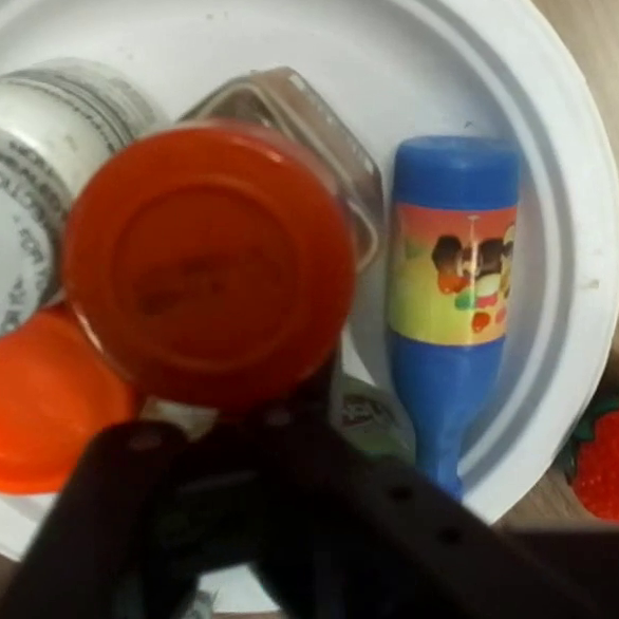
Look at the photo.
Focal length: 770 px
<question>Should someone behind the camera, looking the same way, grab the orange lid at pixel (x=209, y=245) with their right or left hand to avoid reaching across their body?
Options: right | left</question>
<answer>left</answer>
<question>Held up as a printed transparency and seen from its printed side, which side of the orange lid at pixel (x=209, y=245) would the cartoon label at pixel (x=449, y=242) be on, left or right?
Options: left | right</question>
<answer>right</answer>
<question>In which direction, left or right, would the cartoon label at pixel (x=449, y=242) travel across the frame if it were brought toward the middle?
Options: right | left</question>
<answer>left</answer>
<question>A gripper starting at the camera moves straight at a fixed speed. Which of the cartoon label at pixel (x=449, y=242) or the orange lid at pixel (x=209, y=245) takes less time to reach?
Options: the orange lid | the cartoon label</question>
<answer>the orange lid</answer>
